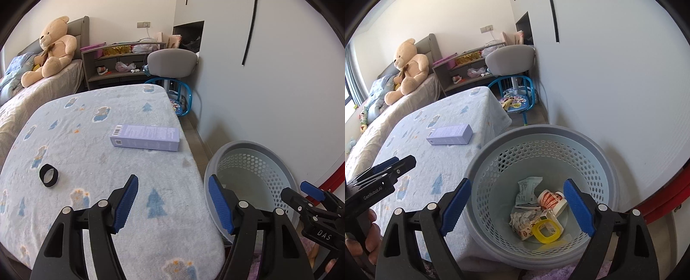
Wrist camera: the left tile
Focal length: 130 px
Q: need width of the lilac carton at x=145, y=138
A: 5.2 centimeters
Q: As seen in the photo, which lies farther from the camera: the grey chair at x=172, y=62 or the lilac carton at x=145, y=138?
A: the grey chair
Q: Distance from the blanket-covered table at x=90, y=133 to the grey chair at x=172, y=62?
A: 75.3 centimeters
